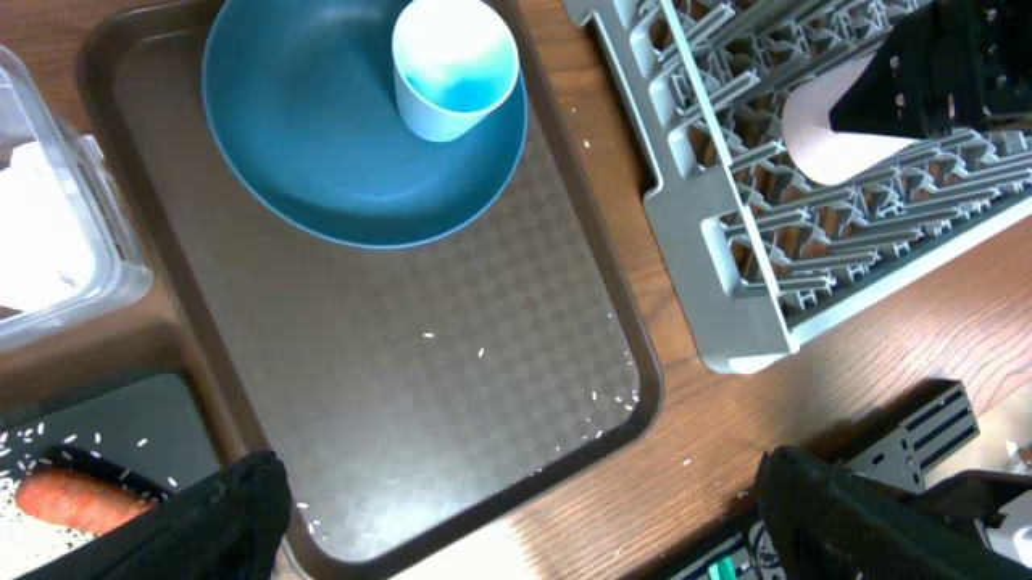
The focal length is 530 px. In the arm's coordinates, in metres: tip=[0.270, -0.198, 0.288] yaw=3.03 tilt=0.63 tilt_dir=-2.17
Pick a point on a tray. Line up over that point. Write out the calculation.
Tray: pixel (436, 369)
Going straight down, the gripper lands at: (384, 373)
Gap right in the image ≈ 0.037 m
Gap up in the image ≈ 0.002 m
Image right, in the arm's axes = (cos(yaw), sin(yaw)) = (cos(3.03), sin(3.03)) = (-0.994, 0.111)
Image up, in the arm's axes = (-sin(yaw), cos(yaw)) = (-0.111, -0.994)
Move = gap right × image right + gap up × image up = 0.037 × (-0.994, 0.111) + 0.002 × (-0.111, -0.994) = (-0.037, 0.002) m
New position = tip + move = (0.270, -0.198) + (-0.037, 0.002) = (0.233, -0.196) m
Length of the move = √((-0.037)² + 0.002²) = 0.037 m
Lined up before moving (within 0.02 m)? 0.037 ≥ 0.02, so no
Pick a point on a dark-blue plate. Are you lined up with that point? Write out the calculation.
Dark-blue plate: pixel (374, 187)
Going straight down, the gripper lands at: (384, 373)
Gap right in the image ≈ -0.011 m
Gap up in the image ≈ 0.133 m
Image right, in the arm's axes = (cos(yaw), sin(yaw)) = (cos(3.03), sin(3.03)) = (-0.994, 0.111)
Image up, in the arm's axes = (-sin(yaw), cos(yaw)) = (-0.111, -0.994)
Move = gap right × image right + gap up × image up = -0.011 × (-0.994, 0.111) + 0.133 × (-0.111, -0.994) = (-0.004, -0.133) m
New position = tip + move = (0.270, -0.198) + (-0.004, -0.133) = (0.266, -0.331) m
Length of the move = √((-0.004)² + (-0.133)²) = 0.133 m
Lined up (within 0.02 m)? 0.133 ≥ 0.02, so no
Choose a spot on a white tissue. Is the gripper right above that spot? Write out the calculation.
White tissue: pixel (49, 260)
Going straight down, the gripper lands at: (384, 373)
Gap right in the image ≈ -0.189 m
Gap up in the image ≈ 0.067 m
Image right, in the arm's axes = (cos(yaw), sin(yaw)) = (cos(3.03), sin(3.03)) = (-0.994, 0.111)
Image up, in the arm's axes = (-sin(yaw), cos(yaw)) = (-0.111, -0.994)
Move = gap right × image right + gap up × image up = -0.189 × (-0.994, 0.111) + 0.067 × (-0.111, -0.994) = (0.180, -0.088) m
New position = tip + move = (0.270, -0.198) + (0.180, -0.088) = (0.450, -0.286) m
Length of the move = √(0.180² + (-0.088)²) = 0.200 m
Lined up (within 0.02 m)? 0.200 ≥ 0.02, so no
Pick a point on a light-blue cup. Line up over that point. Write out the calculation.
Light-blue cup: pixel (453, 42)
Going straight down, the gripper lands at: (384, 373)
Gap right in the image ≈ 0.032 m
Gap up in the image ≈ 0.216 m
Image right, in the arm's axes = (cos(yaw), sin(yaw)) = (cos(3.03), sin(3.03)) = (-0.994, 0.111)
Image up, in the arm's axes = (-sin(yaw), cos(yaw)) = (-0.111, -0.994)
Move = gap right × image right + gap up × image up = 0.032 × (-0.994, 0.111) + 0.216 × (-0.111, -0.994) = (-0.056, -0.211) m
New position = tip + move = (0.270, -0.198) + (-0.056, -0.211) = (0.214, -0.409) m
Length of the move = √((-0.056)² + (-0.211)²) = 0.218 m
Lined up before moving (within 0.02 m)? 0.218 ≥ 0.02, so no
